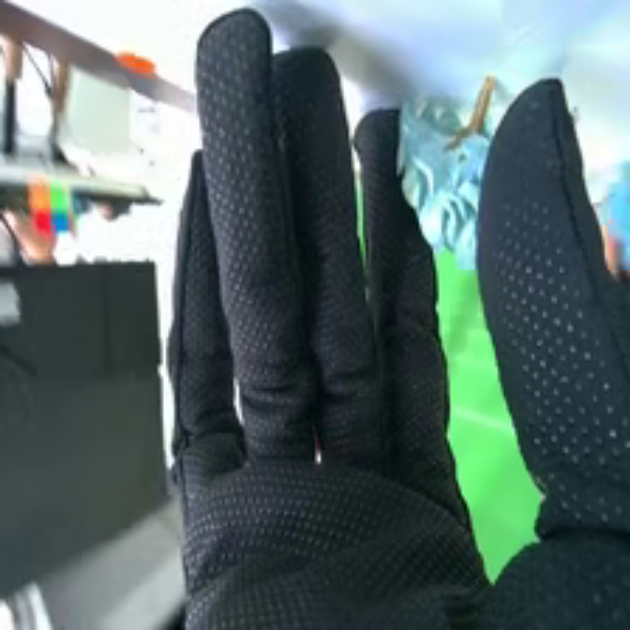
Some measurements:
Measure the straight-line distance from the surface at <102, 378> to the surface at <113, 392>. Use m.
0.030 metres
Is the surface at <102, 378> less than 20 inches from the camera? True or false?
false
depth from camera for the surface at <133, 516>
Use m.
0.741 metres
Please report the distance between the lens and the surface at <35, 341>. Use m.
0.592 metres
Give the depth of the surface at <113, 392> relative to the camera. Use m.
0.702 metres
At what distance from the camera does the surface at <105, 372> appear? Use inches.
27.0 inches
